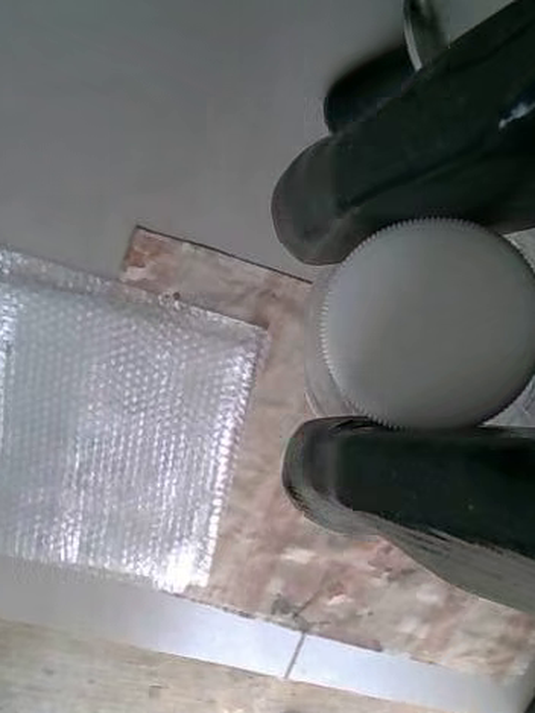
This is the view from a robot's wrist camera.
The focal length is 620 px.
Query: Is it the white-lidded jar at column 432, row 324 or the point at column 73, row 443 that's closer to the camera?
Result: The white-lidded jar at column 432, row 324
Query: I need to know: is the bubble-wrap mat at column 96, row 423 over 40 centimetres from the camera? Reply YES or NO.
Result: YES
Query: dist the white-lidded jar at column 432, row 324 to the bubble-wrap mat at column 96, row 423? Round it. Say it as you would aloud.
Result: Sixty-three centimetres
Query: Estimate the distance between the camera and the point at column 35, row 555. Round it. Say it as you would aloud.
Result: Seventy centimetres
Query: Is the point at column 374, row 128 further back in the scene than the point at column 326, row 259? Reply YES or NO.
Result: NO
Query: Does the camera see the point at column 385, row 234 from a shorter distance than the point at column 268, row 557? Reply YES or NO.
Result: YES
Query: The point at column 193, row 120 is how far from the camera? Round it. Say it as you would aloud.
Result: Sixty centimetres
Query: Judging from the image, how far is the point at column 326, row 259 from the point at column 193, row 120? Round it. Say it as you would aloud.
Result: Fifty-six centimetres
